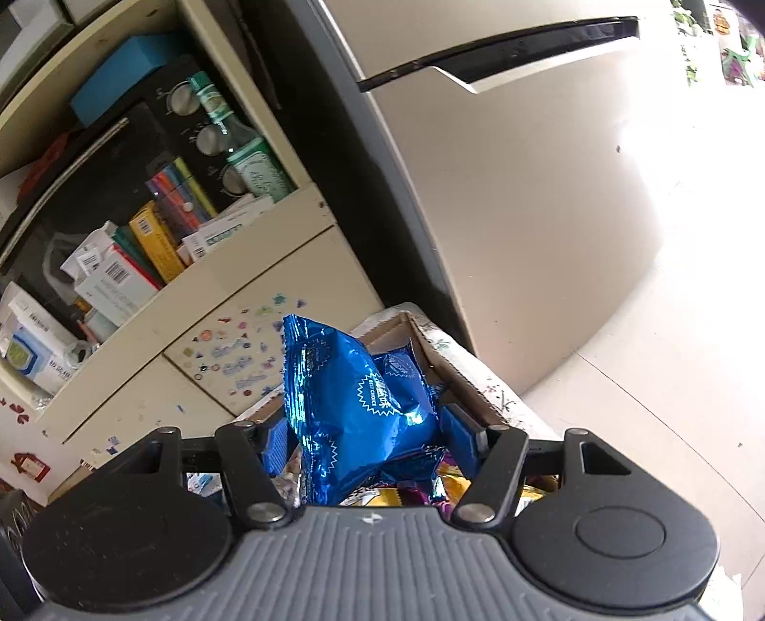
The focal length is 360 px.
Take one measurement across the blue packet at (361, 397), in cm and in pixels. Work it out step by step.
Physical span ≈ 5.0 cm
Edge pixels: (286, 416), (424, 383)
Apparent span = √((424 − 286)² + (416 − 383)²) = 142 px
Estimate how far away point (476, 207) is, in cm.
35.1
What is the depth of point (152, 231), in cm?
34.8
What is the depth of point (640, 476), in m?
0.056
